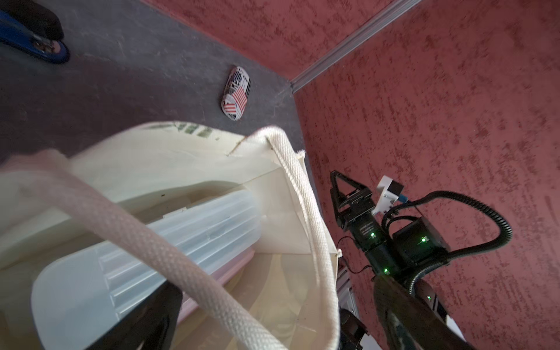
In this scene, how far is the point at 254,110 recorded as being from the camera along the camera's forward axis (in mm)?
598

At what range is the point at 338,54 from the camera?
0.736m

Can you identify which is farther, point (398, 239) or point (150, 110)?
point (150, 110)

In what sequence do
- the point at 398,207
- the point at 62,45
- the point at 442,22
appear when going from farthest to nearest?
the point at 442,22
the point at 398,207
the point at 62,45

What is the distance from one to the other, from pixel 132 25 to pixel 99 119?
210 millimetres

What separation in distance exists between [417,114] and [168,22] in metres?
0.709

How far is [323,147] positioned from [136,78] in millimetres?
629

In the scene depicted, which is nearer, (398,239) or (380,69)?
(398,239)

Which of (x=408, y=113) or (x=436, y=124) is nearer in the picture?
(x=436, y=124)

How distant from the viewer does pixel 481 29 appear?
504mm

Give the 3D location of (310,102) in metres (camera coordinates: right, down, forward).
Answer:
(0.139, -0.282, 0.836)

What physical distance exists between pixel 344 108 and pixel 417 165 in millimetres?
307

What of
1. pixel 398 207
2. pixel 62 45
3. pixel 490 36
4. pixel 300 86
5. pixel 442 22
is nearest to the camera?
pixel 62 45

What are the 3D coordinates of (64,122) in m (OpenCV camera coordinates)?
(-0.305, -0.068, 0.280)

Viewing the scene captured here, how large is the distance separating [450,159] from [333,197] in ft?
1.253

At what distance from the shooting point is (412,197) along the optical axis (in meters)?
0.607

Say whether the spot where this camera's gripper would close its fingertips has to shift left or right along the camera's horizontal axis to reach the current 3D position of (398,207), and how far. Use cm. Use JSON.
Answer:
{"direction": "right", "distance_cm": 24.8}

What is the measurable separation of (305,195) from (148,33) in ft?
1.566

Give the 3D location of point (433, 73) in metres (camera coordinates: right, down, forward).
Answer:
(0.451, -0.272, 0.569)

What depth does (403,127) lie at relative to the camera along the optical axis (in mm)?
620

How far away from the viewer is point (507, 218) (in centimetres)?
48.1

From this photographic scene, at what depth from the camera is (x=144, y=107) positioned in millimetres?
365

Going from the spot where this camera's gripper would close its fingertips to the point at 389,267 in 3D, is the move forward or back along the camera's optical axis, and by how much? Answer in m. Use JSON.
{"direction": "forward", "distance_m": 0.258}

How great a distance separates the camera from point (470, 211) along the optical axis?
1.717 ft

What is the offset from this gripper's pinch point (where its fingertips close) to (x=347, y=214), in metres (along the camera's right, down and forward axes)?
(0.138, 0.026, 0.294)

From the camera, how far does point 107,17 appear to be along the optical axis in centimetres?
35.9

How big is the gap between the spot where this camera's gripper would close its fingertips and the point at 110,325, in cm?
15.9
